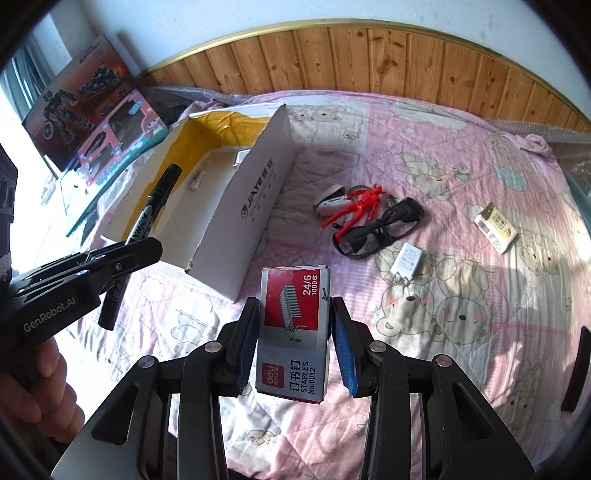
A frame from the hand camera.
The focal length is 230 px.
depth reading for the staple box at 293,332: 105 mm
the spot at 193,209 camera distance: 418 mm
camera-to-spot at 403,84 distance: 421 mm
